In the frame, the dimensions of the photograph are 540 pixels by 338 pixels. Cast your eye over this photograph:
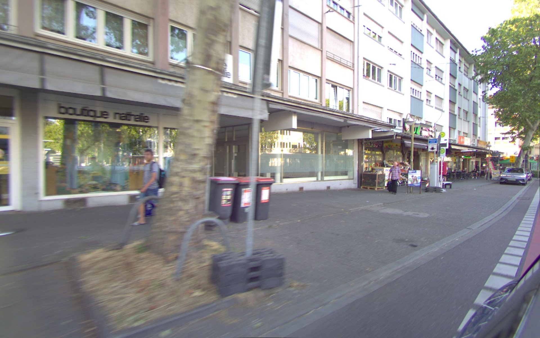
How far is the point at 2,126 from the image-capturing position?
21.8 feet

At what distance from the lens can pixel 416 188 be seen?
1774 cm

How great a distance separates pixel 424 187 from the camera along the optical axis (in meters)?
18.6

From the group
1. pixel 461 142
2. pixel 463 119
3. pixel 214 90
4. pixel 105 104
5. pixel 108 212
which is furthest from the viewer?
pixel 463 119

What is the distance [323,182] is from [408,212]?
21.1ft

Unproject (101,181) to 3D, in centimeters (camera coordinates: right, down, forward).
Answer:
(-532, 48, 904)

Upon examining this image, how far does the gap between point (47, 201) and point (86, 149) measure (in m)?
2.00

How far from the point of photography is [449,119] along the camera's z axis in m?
29.7

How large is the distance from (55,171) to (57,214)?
217cm

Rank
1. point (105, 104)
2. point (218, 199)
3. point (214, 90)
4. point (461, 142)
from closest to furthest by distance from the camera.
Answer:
point (214, 90)
point (218, 199)
point (105, 104)
point (461, 142)

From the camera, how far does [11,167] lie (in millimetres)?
6752

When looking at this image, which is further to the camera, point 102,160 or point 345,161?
point 345,161

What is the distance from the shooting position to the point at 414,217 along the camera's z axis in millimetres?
8171

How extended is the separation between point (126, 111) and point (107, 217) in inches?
134

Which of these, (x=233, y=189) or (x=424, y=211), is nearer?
(x=233, y=189)

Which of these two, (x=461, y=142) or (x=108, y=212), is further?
(x=461, y=142)

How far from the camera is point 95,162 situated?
8857 mm

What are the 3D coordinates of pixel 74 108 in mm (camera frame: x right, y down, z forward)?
(-5213, -1483, 7587)

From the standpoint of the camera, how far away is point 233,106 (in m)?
8.37

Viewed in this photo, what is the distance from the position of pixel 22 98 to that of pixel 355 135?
13.9 m

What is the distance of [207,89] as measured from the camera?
351 cm

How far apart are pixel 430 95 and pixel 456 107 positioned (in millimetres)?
7635

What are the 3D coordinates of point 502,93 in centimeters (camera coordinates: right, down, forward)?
(2267, -663, 2678)
